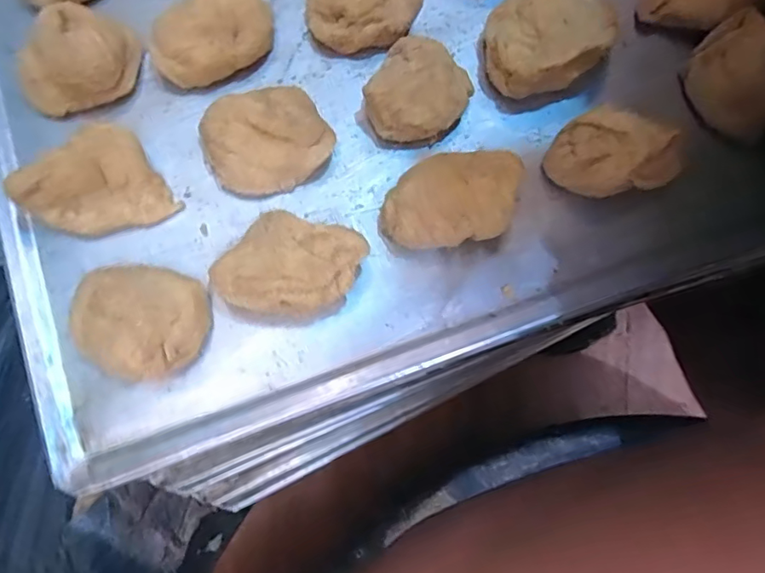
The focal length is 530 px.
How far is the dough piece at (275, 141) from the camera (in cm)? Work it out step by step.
Endpoints: (200, 141), (336, 141)
Physical size ~ 6.5 cm
Apparent size = 336 - 200 = 136 px
Distance = focal length * physical size / apparent size = 530 * 6.5 / 136 = 25.3 cm
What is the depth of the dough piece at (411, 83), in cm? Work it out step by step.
Endpoints: (362, 90), (473, 90)
Physical size ~ 5.4 cm
Apparent size = 473 - 362 = 111 px
Distance = focal length * physical size / apparent size = 530 * 5.4 / 111 = 25.8 cm
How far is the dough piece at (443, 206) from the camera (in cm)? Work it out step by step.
Endpoints: (381, 205), (518, 198)
Physical size ~ 6.3 cm
Apparent size = sqrt((518 - 381)**2 + (205 - 198)**2) = 137 px
Distance = focal length * physical size / apparent size = 530 * 6.3 / 137 = 24.4 cm
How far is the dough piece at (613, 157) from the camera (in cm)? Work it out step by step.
Endpoints: (541, 163), (681, 139)
Physical size ~ 6.7 cm
Apparent size = sqrt((681 - 541)**2 + (163 - 139)**2) = 142 px
Distance = focal length * physical size / apparent size = 530 * 6.7 / 142 = 25.0 cm
